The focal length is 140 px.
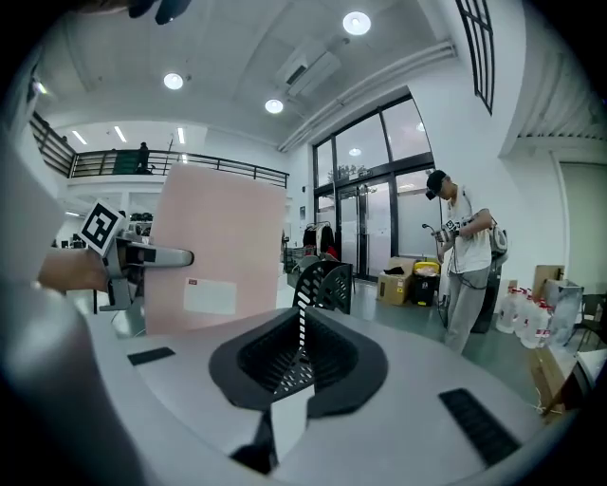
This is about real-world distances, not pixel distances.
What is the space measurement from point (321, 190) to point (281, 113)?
3.20m

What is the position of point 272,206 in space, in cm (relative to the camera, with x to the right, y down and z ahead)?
(-6.1, -5.9, 27.2)

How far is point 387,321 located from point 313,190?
4.18 meters

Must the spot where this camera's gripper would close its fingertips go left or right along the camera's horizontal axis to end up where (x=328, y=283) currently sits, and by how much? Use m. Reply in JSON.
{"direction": "right", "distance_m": 0.058}

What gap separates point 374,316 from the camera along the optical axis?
1769 mm

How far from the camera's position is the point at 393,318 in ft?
5.39

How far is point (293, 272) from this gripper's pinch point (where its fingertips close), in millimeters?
4273

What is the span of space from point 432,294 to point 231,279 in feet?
8.79

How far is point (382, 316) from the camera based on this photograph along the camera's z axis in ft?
5.68

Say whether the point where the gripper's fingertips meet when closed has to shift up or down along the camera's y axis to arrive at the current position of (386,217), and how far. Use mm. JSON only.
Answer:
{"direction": "up", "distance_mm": 473}

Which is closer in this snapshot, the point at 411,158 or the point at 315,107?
the point at 411,158

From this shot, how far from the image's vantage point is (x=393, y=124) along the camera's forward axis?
8.314 feet

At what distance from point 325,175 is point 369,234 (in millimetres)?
2404

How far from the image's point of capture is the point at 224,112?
140.16 inches

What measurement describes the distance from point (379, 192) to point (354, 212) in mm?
818

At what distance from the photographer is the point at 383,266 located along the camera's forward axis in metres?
2.97

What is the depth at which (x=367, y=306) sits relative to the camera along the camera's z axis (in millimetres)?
2085

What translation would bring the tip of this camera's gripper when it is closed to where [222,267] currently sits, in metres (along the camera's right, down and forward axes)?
(-0.132, -0.001, 0.116)

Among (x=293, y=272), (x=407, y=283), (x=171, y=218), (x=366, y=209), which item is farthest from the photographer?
(x=293, y=272)

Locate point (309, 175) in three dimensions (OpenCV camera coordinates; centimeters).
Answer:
(19.4, -208.7, 462.1)

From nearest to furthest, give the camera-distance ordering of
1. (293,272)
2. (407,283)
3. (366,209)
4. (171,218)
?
(171,218) < (407,283) < (366,209) < (293,272)

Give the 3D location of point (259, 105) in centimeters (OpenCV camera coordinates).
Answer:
(-150.3, -443.1, 372.7)

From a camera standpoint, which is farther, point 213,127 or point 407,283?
point 213,127

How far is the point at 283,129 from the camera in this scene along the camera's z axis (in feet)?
16.24

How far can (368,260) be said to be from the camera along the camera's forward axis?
10.760 feet

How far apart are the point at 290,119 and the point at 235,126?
2.00 metres

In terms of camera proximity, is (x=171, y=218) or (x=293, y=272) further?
(x=293, y=272)
